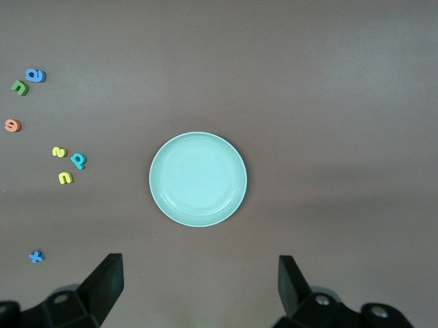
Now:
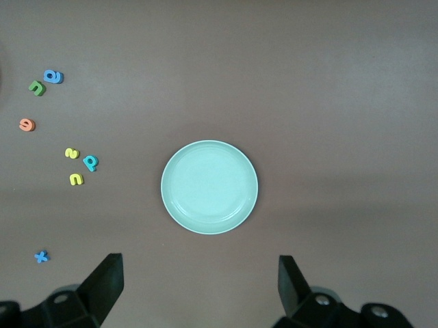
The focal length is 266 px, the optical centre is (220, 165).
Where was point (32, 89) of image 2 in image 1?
[15, 89]
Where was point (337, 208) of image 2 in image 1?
[329, 194]
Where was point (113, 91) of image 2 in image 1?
[96, 87]
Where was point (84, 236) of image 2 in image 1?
[77, 234]
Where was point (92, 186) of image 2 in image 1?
[81, 184]
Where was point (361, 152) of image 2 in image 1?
[350, 137]
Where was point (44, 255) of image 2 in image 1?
[39, 255]
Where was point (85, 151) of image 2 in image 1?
[72, 149]
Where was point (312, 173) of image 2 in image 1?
[301, 160]
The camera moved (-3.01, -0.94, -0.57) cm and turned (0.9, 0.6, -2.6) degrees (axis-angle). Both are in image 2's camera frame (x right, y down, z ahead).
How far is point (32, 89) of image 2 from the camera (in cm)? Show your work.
In image 1: (15, 89)
Lens distortion: small
With the camera's turn undone = (15, 89) rotated by (-0.9, -0.6, 2.6) degrees = (15, 84)
Parallax in x = 15 - 32 = -17 px
Pixels from centre = 15 - 220 = -205 px
Depth = (focal length * move right - pixels from centre * move ahead) / parallax = (266 * (-3.01) - (-205) * (-0.57)) / (-17) = (-800.66 - 116.85) / (-17) = -917.51 / (-17) = 54.0 cm
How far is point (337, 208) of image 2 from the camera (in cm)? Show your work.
In image 1: (329, 194)
Lens distortion: small
With the camera's turn undone = (329, 194) rotated by (-0.9, -0.6, 2.6) degrees = (324, 203)
Parallax in x = 324 - 337 = -13 px
Pixels from centre = 324 - 220 = 104 px
Depth = (focal length * move right - pixels from centre * move ahead) / parallax = (266 * (-3.01) - 104 * (-0.57)) / (-13) = (-800.66 - (-59.28)) / (-13) = -741.38 / (-13) = 57.0 cm
